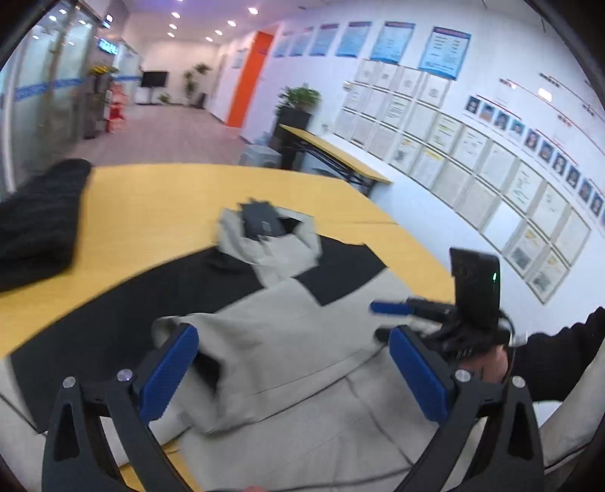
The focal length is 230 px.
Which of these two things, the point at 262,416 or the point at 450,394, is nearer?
the point at 450,394

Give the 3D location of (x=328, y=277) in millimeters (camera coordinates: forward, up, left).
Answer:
(455, -47, -66)

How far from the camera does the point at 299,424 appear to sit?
223mm

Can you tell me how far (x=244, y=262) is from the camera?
41.6 centimetres

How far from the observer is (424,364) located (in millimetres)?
75

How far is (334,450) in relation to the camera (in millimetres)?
203

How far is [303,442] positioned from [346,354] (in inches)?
5.93

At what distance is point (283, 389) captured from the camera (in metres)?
0.249

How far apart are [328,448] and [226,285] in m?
0.285

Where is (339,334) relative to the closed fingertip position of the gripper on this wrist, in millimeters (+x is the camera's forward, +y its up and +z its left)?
(217, -94, -71)

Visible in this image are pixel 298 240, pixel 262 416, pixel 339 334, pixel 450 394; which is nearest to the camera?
pixel 450 394

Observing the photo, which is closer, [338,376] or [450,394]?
[450,394]

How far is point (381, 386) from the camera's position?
291 millimetres

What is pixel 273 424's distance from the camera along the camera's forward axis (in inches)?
8.46

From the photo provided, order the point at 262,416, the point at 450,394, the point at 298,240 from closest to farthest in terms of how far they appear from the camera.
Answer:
1. the point at 450,394
2. the point at 262,416
3. the point at 298,240

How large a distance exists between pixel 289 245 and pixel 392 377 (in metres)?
0.323

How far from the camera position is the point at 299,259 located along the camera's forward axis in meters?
0.464

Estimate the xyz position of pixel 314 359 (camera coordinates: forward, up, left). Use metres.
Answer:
(0.295, -0.146, -0.027)

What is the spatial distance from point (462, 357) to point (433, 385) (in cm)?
24.4

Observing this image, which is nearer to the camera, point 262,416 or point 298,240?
point 262,416

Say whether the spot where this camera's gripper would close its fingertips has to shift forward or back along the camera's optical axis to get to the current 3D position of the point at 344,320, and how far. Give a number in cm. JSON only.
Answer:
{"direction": "forward", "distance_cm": 24.6}

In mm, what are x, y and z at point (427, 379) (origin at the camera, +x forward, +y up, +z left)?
(71, -50, -53)

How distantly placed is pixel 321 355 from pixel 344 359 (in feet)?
0.122

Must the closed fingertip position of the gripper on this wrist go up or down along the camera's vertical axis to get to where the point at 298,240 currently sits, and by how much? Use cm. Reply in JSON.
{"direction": "up", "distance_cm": 6.3}

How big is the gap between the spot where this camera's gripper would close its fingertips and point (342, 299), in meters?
0.305

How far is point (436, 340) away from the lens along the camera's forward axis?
0.237 meters

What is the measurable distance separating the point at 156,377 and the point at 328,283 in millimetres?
393
